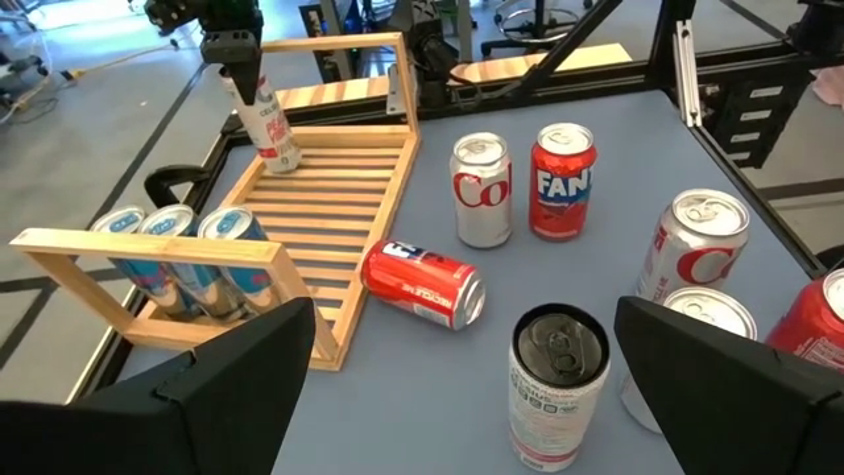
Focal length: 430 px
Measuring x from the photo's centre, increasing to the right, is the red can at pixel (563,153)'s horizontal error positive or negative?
Positive

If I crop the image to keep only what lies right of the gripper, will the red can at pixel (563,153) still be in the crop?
Yes

